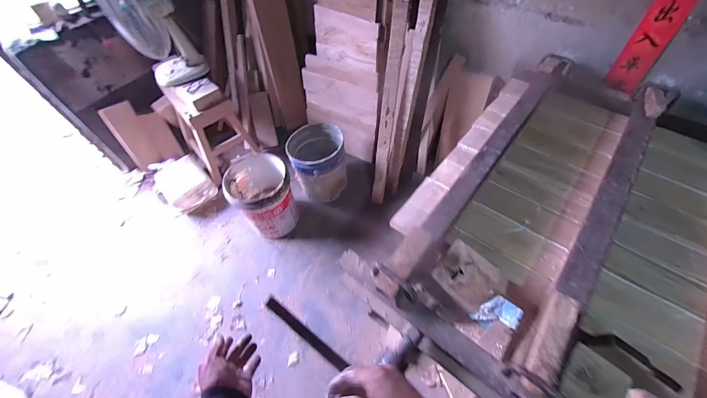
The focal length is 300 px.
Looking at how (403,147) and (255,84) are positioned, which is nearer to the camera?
(403,147)

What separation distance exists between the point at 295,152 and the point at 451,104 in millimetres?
848

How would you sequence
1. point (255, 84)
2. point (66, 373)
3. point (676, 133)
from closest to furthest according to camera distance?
point (676, 133) < point (66, 373) < point (255, 84)

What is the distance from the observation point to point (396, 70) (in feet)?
4.479

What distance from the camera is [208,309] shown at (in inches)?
57.89

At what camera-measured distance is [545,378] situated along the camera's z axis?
1.687ft

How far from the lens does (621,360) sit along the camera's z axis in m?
0.563

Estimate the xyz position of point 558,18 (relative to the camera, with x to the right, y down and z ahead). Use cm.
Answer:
(74.6, -65.7, 108.3)

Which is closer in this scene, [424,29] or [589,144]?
[589,144]

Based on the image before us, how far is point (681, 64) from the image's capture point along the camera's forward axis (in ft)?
3.104

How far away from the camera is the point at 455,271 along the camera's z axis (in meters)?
0.658

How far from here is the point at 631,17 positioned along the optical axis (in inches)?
37.68

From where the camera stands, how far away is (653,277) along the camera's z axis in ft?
2.419

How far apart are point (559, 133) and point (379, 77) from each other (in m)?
0.847

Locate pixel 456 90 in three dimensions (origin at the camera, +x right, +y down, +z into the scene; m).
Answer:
(0.513, -0.540, 1.489)

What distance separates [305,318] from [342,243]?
0.442 metres

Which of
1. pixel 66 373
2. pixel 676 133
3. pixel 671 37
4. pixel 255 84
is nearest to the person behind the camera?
pixel 671 37

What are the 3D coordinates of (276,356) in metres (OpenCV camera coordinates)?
(-0.338, 0.693, 1.315)

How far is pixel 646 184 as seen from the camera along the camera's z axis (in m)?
0.933

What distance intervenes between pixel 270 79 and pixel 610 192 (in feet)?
6.161

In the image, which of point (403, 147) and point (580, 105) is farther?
point (403, 147)

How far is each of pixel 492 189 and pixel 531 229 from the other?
0.491ft

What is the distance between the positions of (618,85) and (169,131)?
238.9 cm
